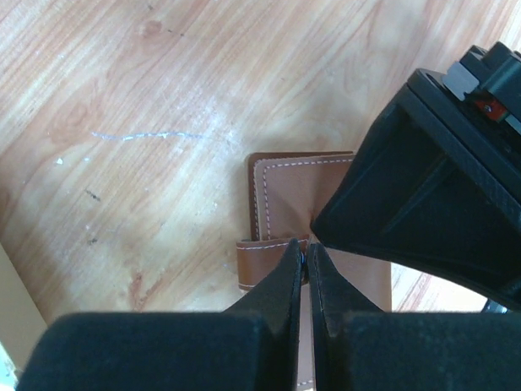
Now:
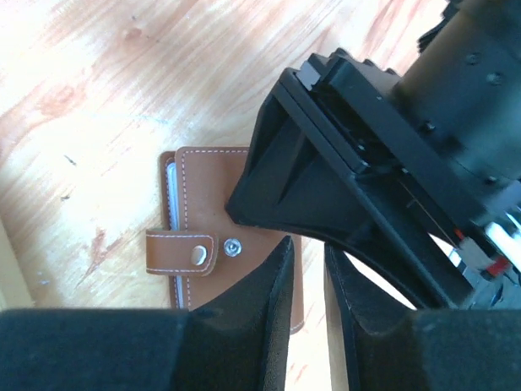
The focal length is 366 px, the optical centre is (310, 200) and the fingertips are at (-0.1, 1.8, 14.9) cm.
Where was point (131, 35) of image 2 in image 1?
[149, 30]
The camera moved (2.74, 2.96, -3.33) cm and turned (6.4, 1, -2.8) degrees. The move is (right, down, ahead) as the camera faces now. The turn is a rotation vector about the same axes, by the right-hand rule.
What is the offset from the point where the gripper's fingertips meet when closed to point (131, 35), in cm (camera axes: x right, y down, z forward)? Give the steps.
In image 1: (149, 30)
Lens distortion: small
Corrected for the turn = (149, 30) rotated by (-6.4, -1, 2.8) degrees = (156, 69)
Shift in y = 69 − 35 = 34 px
Pixels from centre = 69 − 200 = -131 px
Depth = (focal length × move down − pixels from centre × move ahead) / shift = (366 × 2.96 − (-131) × (-3.33)) / 34 = (1083.36 − 436.23) / 34 = 647.13 / 34 = 19.0 cm
Right of the camera ≈ -9.4 cm
Down from the camera ≈ -8.7 cm
From the fingertips = (right, down, depth) − fingertips = (-9.4, -8.7, 19.0) − (-0.1, 1.8, 14.9) = (-9.3, -10.5, 4.1) cm
Between the fingers? no
